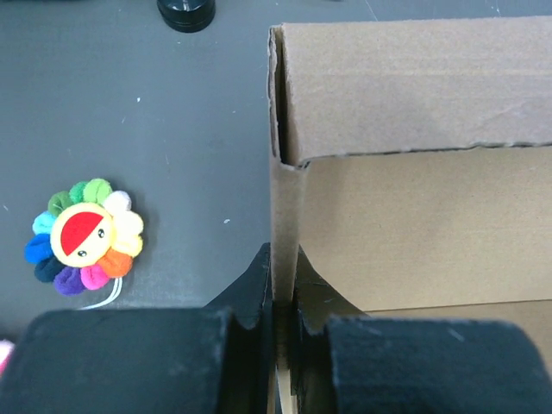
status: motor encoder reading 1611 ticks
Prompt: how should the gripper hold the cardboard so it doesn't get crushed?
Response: grip it lightly

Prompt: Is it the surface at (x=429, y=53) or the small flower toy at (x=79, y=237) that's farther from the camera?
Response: the small flower toy at (x=79, y=237)

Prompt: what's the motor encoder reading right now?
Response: the motor encoder is reading 1611 ticks.

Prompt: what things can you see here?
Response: there's a cardboard box, a colorful plush flower with a face, a black round object at the top edge, and the dark gripper fingers.

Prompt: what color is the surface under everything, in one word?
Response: gray

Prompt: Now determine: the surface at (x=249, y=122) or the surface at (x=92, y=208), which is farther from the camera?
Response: the surface at (x=249, y=122)

